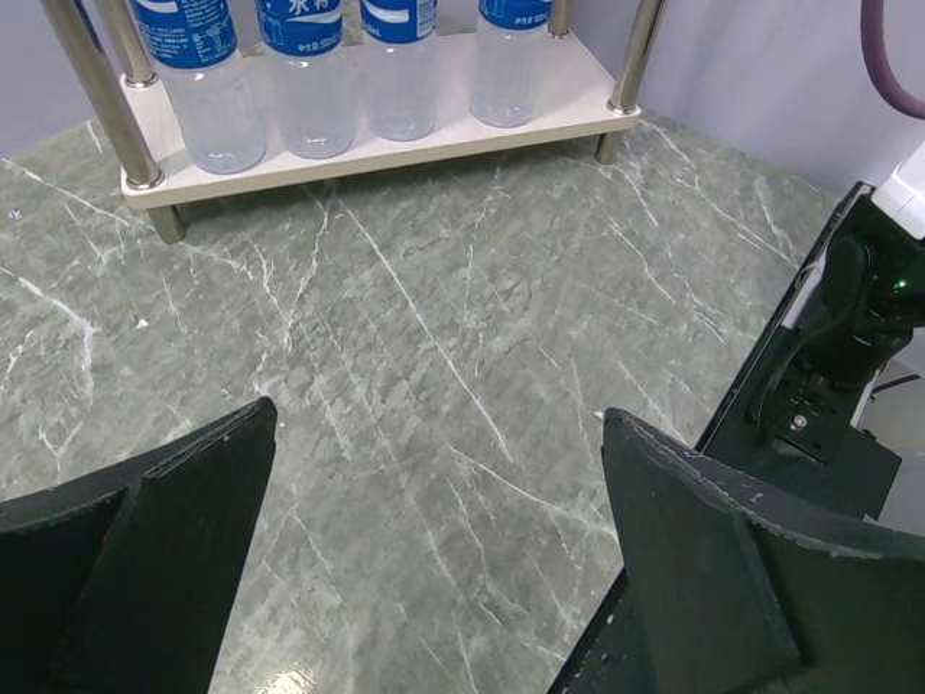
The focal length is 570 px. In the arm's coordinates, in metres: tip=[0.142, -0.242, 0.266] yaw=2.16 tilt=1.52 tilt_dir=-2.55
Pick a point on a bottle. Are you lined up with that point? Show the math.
Bottle: at (191, 36)
Going straight down, the gripper lands at: (419, 622)
Error right in the picture ≈ -0.184 m
Error up in the picture ≈ 0.335 m
Picture right, in the arm's axes = (cos(yaw), sin(yaw)) = (cos(2.16), sin(2.16)) = (-0.556, 0.831)
Picture up, in the arm's axes = (-sin(yaw), cos(yaw)) = (-0.831, -0.556)
Move = error right × picture right + error up × picture up = -0.184 × (-0.556, 0.831) + 0.335 × (-0.831, -0.556) = (-0.176, -0.339) m
Target = tip + move = (0.142, -0.242) + (-0.176, -0.339) = (-0.034, -0.581) m
Length of the move = √((-0.176)² + (-0.339)²) = 0.382 m
Lined up (within 0.02 m)? 0.382 ≥ 0.02, so no
